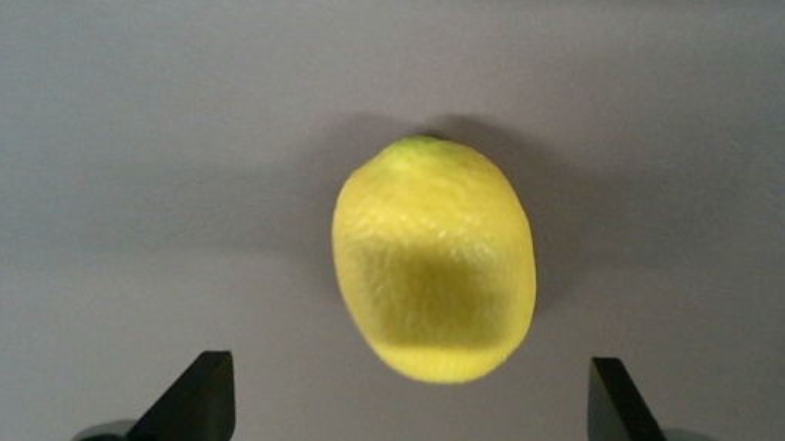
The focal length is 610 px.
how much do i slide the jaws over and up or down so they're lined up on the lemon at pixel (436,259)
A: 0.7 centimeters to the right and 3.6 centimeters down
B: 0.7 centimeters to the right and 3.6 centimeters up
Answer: B
